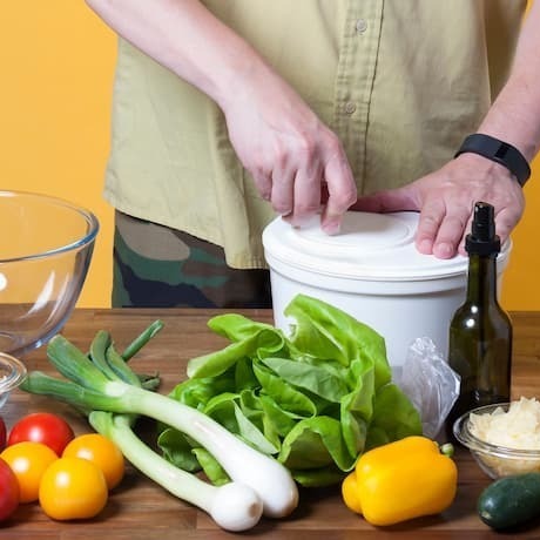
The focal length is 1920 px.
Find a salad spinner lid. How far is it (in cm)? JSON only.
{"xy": [360, 249], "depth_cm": 201.2}
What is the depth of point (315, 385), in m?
1.846
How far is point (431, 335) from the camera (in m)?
1.996
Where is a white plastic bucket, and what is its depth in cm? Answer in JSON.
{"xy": [370, 276], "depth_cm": 195.4}
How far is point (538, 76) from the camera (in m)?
2.332
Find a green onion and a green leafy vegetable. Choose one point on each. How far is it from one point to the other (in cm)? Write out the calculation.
Green onion: at (135, 400), depth ~ 194.1 cm
Green leafy vegetable: at (295, 393), depth ~ 185.4 cm
Difference in the image plane ~ 16.7 cm
Depth difference = 194.1 - 185.4 = 8.7 cm
Straight-line distance = sqrt(difference in the image plane**2 + depth difference**2) = sqrt(16.7**2 + 8.7**2) = 18.8 cm
